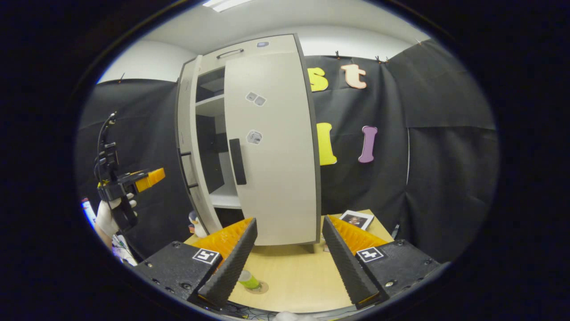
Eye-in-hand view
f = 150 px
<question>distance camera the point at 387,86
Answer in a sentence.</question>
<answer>The depth of the point at 387,86 is 68.5 cm.</answer>
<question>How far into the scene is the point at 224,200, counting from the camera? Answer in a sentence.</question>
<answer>Along the camera's viewing axis, the point at 224,200 is 54.7 cm out.</answer>
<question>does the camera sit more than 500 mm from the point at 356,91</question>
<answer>yes</answer>
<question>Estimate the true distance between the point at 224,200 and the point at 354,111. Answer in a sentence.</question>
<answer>From the point at 224,200 to the point at 354,111 it is 96.8 cm.</answer>
